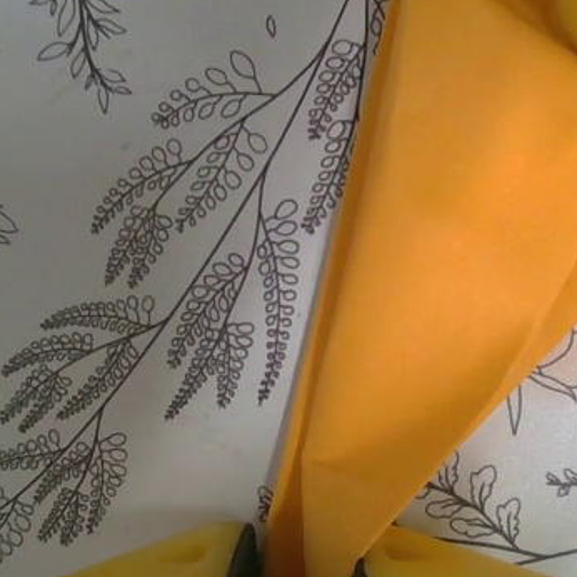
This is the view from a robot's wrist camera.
EE-frame delta to the bright orange thin paper sheet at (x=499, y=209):
right 2.7 cm, up 4.6 cm and forward 1.4 cm
